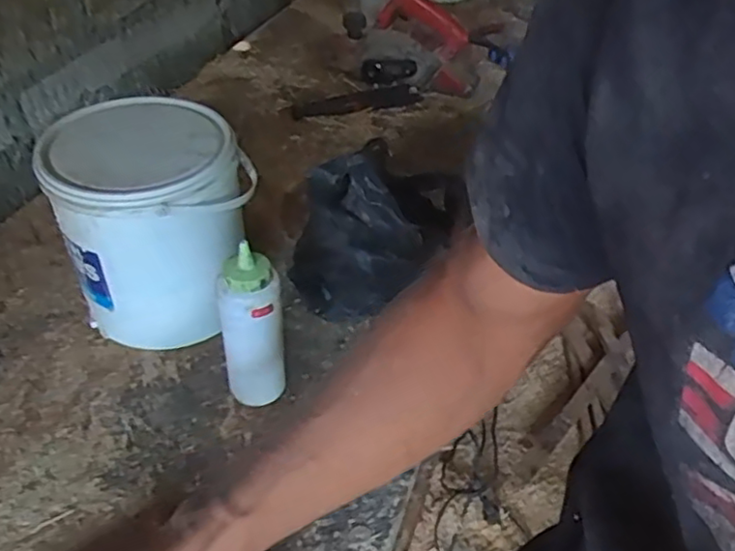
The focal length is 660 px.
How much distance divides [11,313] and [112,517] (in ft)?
0.962

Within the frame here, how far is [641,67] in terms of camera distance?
0.189 m

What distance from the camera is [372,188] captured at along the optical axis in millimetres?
655

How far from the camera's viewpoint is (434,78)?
1168mm

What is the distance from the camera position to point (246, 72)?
119.8 cm

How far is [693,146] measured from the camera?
18.5 cm

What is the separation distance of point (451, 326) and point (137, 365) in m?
0.426

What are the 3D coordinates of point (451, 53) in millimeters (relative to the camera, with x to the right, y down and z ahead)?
(148, -392, 1153)

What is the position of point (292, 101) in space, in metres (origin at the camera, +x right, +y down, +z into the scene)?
(-0.127, -0.297, 1.123)

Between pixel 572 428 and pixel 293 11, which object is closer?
pixel 293 11

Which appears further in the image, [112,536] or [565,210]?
[112,536]

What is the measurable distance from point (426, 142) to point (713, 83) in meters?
0.872

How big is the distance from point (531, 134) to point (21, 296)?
0.660m

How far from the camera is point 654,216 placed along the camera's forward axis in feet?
0.673

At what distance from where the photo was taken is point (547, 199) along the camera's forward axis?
291 millimetres

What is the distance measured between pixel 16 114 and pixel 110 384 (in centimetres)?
55.3

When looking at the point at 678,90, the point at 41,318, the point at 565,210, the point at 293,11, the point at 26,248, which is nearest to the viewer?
the point at 678,90

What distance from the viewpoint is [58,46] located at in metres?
1.055

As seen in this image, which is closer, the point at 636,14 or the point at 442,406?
the point at 636,14

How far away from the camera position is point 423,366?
15.10 inches

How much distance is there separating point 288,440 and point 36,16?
2.983ft

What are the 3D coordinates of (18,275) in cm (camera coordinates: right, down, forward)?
(-40.1, -0.1, 77.6)

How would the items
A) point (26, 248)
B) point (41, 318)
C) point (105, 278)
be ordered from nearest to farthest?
point (105, 278) < point (41, 318) < point (26, 248)
